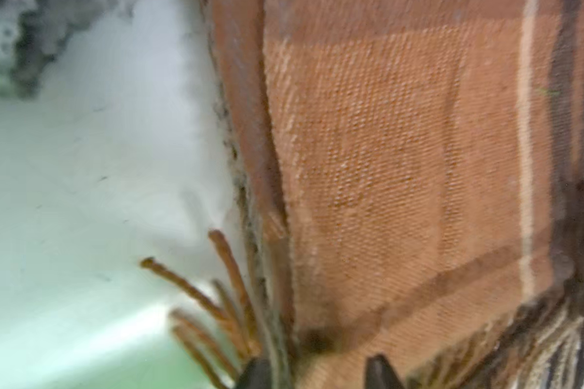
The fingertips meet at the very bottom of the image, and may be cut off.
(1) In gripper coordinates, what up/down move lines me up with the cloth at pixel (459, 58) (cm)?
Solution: up: 7.3
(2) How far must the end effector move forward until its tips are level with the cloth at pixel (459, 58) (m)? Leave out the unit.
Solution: 0.054
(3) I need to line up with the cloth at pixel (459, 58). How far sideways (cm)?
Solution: right: 4.6
